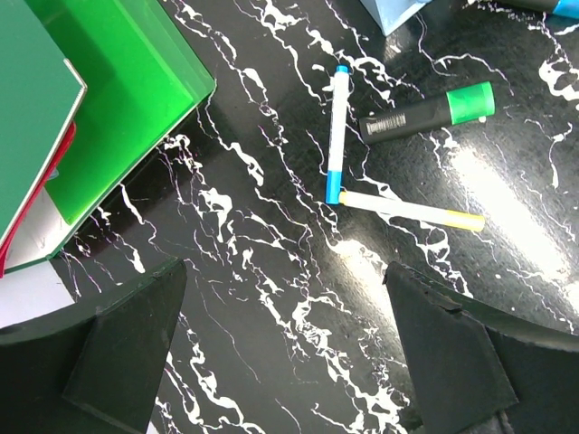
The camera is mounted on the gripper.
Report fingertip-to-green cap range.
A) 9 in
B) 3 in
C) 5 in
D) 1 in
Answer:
A
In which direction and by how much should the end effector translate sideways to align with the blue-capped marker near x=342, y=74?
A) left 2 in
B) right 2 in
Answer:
B
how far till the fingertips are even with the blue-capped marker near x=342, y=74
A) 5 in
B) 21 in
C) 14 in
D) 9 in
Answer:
D
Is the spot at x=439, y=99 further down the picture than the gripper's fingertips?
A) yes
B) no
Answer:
B
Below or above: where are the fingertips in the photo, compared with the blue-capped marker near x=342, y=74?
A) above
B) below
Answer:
B
